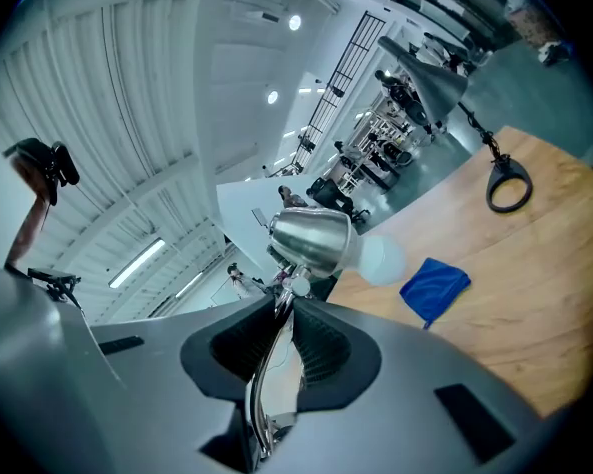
(1) Work out how far point (419, 288) is from the camera's viewpoint. Reply in plain English.
Solution: Looks like 0.33 m.
(2) Calculate the distance from point (411, 158) to point (419, 288). Reply in plain English.
Solution: Roughly 3.15 m.
(3) Depth of point (401, 194) from the viewer? Reply in plain English.
Solution: Point (401, 194) sits about 2.03 m away.
(4) Guess how far point (167, 289) is from the lens. Reply in plain English.
Solution: 3.43 m, roughly.
(5) From the camera, how far is point (411, 158)? Reply in plain English.
Solution: Roughly 2.30 m.
(6) Does the camera see point (154, 274) from a shorter distance than point (399, 194)?
Solution: nope
